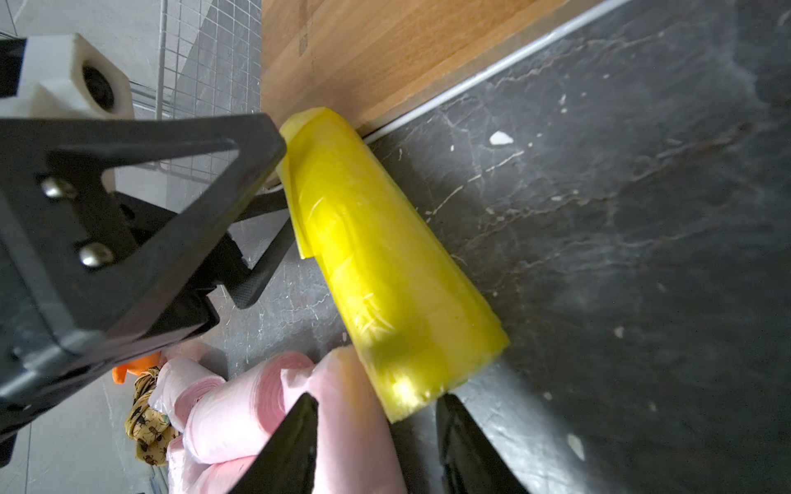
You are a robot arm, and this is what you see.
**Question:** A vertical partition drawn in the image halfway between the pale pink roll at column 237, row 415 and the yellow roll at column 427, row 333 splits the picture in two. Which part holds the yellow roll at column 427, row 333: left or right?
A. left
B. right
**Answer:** B

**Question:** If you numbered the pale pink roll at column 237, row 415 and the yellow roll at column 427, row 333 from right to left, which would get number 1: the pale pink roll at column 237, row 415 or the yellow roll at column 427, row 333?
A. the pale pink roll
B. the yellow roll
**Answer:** B

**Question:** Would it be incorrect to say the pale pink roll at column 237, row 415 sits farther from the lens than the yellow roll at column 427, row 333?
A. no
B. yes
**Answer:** A

